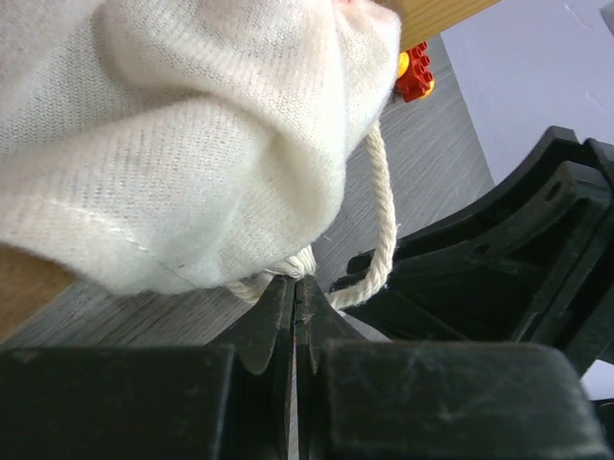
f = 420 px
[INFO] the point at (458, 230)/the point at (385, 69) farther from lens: the point at (458, 230)
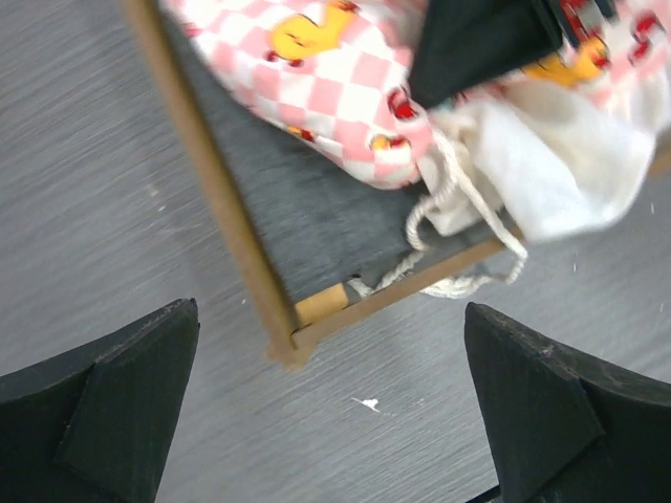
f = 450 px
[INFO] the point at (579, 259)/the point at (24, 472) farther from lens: the point at (579, 259)
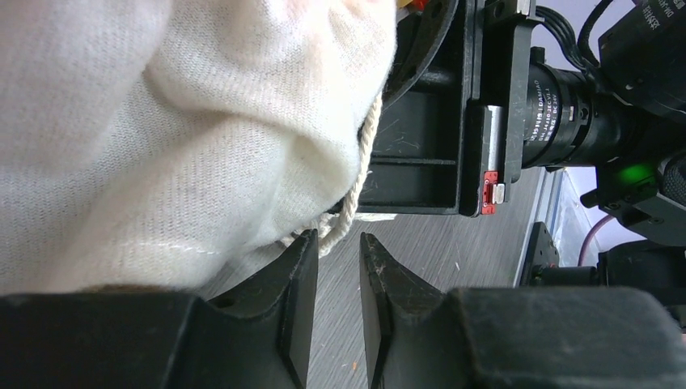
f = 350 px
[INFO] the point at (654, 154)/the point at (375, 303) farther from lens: the point at (654, 154)
